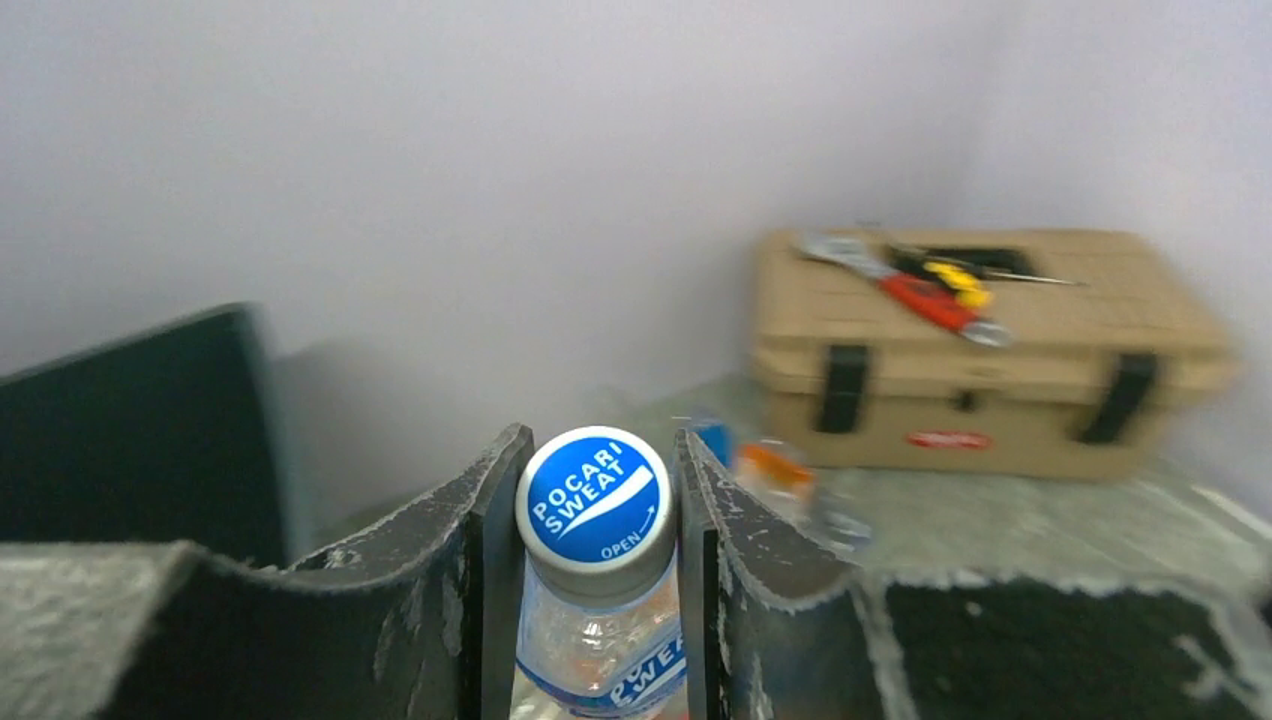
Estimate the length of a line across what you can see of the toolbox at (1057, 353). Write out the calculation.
Actual span ≈ 43.2 cm
Endpoints: (752, 352), (1233, 355)
Span in pixels = sqrt((1233 - 752)^2 + (355 - 352)^2) = 481 px
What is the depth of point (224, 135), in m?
0.529
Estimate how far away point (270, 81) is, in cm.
52.3
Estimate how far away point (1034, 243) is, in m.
0.713
